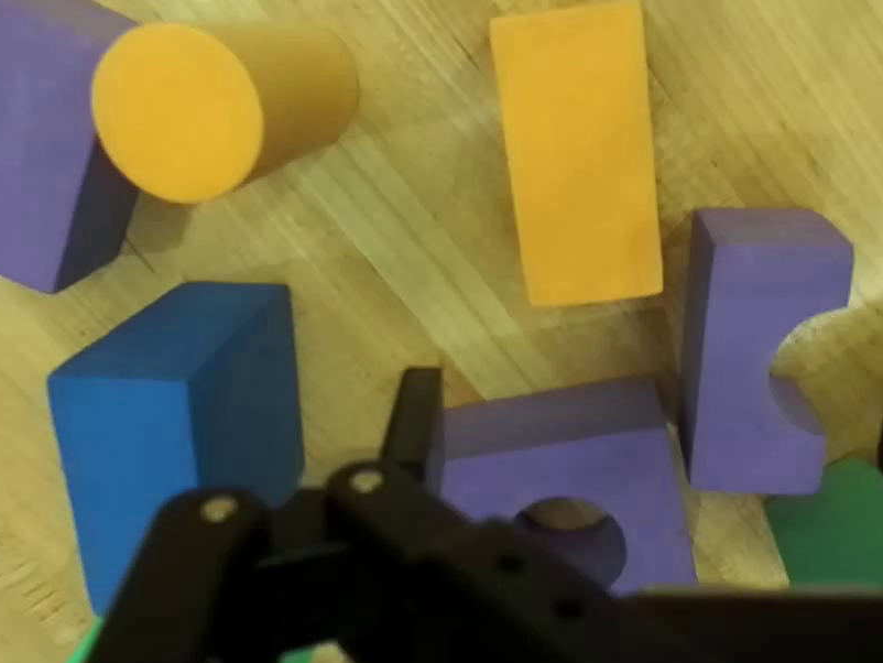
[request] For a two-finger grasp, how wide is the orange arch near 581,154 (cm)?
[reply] 3.7 centimetres
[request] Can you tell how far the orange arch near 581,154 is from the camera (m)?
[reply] 0.207 metres
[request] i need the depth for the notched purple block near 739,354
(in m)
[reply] 0.223 metres
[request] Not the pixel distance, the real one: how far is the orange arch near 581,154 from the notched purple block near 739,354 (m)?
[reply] 0.070 metres
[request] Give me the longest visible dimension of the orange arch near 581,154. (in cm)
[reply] 7.6 centimetres
